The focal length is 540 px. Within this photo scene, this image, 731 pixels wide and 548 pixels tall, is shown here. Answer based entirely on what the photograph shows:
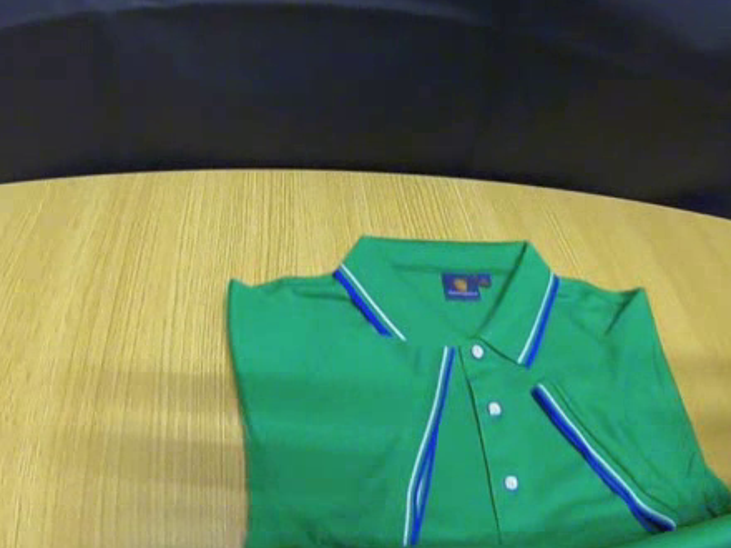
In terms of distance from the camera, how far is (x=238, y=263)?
1.369ft

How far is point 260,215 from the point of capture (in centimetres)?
46.2

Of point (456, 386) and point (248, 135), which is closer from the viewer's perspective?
point (456, 386)

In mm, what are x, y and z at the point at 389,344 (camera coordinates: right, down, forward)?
(18, 57, 380)

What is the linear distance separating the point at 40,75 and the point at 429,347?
1.379 feet

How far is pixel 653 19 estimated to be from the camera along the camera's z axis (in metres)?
0.387

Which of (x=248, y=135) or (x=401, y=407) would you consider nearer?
(x=401, y=407)

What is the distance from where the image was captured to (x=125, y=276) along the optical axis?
0.390m

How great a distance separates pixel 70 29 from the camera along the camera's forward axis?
1.140 feet

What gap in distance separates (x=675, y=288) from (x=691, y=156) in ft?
0.619

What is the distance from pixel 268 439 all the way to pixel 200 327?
0.357 feet

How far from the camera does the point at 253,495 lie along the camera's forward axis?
280 millimetres

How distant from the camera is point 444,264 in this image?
447 mm

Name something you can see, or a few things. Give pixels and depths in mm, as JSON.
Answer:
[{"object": "wooden table", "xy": [0, 492], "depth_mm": 246}, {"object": "green polo shirt", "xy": [466, 425], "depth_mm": 339}]

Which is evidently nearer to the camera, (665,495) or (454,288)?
(665,495)

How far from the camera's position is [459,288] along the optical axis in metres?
0.432

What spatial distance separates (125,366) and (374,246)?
225 millimetres

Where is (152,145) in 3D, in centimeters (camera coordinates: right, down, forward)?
(-19.7, -14.6, 46.6)
